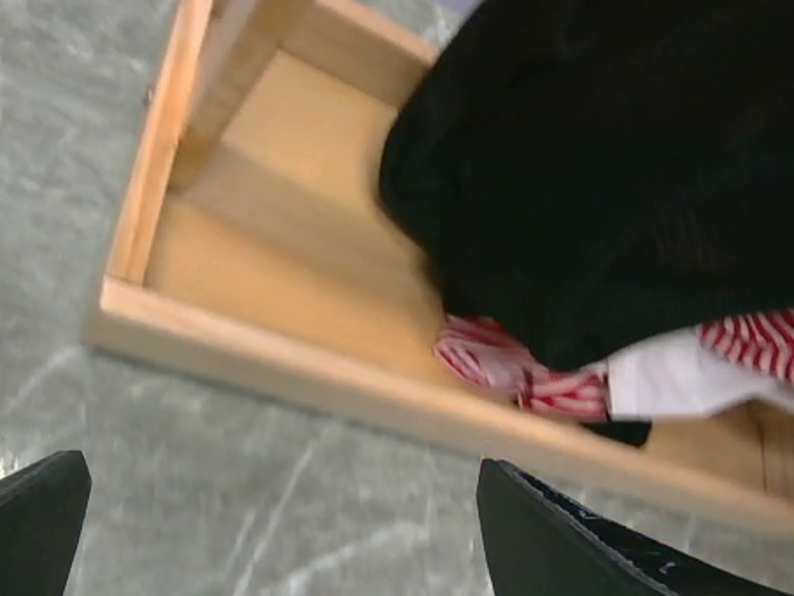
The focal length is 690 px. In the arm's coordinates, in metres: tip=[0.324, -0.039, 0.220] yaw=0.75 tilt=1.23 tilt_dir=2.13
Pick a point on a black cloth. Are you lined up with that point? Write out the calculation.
Black cloth: at (628, 158)
Where the gripper would land if it went straight down: (91, 538)
Error right in the picture ≈ 0.183 m
Error up in the picture ≈ 0.163 m
Picture right, in the arm's axes = (cos(yaw), sin(yaw)) = (cos(0.75), sin(0.75)) = (0.732, 0.682)
Picture up, in the arm's axes = (-sin(yaw), cos(yaw)) = (-0.682, 0.732)
Move = error right × picture right + error up × picture up = 0.183 × (0.732, 0.682) + 0.163 × (-0.682, 0.732) = (0.023, 0.244) m
New position = tip + move = (0.324, -0.039) + (0.023, 0.244) = (0.347, 0.205) m
Distance to move = √(0.023² + 0.244²) = 0.245 m
Lined up (within 0.02 m)? 0.245 ≥ 0.02, so no
